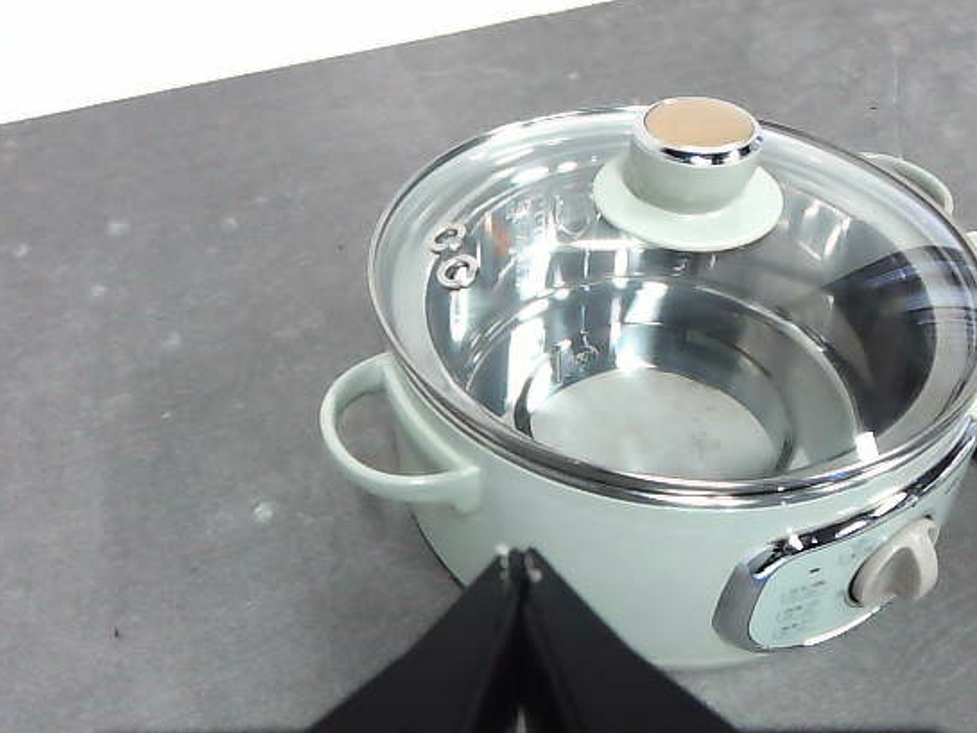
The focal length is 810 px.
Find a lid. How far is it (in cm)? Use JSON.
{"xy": [685, 323], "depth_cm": 40.9}
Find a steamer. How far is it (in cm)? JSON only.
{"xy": [649, 574], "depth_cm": 28.0}
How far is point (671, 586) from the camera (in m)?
0.284
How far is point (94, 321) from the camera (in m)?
0.519
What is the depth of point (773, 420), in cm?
40.9
